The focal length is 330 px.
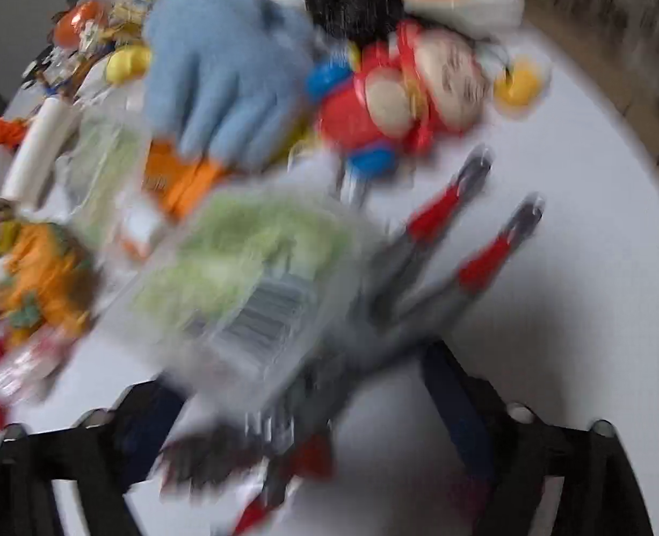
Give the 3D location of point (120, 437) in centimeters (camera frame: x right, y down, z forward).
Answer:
(-5.3, 4.5, 6.5)

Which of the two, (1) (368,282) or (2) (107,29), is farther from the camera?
(2) (107,29)

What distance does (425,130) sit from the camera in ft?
0.446

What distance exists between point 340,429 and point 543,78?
0.258 m

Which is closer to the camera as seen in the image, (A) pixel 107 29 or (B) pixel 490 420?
(B) pixel 490 420

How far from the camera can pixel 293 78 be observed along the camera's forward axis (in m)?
0.132

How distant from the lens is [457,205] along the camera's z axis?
0.139 metres

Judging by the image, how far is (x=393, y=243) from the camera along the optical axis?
4.90 inches

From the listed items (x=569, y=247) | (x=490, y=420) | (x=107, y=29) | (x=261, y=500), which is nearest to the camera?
(x=490, y=420)

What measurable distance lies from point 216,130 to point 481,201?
133mm

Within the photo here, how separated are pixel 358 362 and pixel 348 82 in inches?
4.43

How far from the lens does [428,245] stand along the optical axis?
0.139 metres

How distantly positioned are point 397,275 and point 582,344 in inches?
3.78

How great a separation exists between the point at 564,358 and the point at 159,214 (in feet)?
0.623

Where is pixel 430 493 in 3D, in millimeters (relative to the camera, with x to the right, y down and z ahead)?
(42, 90, 105)

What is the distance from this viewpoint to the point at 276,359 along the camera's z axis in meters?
0.096

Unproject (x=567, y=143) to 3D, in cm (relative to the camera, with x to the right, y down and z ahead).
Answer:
(14.7, -7.4, 15.2)

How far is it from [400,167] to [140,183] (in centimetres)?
12.9

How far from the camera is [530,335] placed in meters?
0.122

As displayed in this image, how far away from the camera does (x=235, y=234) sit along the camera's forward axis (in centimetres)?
11.8

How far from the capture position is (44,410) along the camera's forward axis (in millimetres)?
139

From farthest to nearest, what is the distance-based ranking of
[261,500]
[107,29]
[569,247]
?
[107,29] → [569,247] → [261,500]
